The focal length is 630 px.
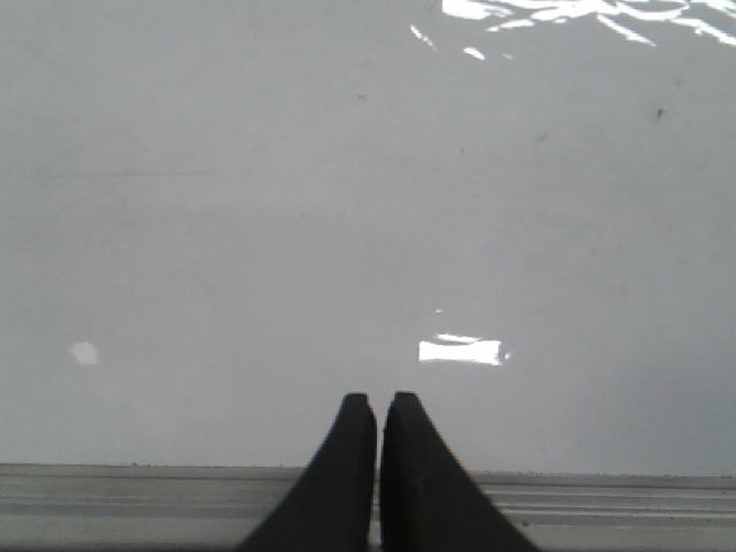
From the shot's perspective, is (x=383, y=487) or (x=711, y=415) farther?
(x=711, y=415)

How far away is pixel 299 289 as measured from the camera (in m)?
0.17

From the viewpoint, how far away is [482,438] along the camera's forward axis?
6.43 inches

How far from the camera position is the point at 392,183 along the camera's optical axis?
16.6cm

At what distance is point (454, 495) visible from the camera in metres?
0.08

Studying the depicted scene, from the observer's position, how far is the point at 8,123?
16.8 centimetres

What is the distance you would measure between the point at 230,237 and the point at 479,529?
112 mm

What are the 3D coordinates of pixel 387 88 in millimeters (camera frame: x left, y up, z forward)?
(-5, 50, 167)

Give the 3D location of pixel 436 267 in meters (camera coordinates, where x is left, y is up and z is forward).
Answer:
(-0.018, 0.002, 0.165)

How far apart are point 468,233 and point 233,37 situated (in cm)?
8.1

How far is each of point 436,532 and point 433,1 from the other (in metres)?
0.14

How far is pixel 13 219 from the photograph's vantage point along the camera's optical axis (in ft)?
0.55

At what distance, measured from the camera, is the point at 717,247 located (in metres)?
0.16

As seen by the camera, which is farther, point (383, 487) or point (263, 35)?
point (263, 35)

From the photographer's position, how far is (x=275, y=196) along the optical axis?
167 millimetres

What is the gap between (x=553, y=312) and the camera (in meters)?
0.16

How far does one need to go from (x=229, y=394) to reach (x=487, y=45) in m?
0.11

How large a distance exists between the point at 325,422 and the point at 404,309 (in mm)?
36

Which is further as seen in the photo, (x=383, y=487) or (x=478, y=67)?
(x=478, y=67)

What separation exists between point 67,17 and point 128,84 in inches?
0.96

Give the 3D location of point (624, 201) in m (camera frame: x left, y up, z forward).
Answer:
(-0.067, 0.020, 0.164)
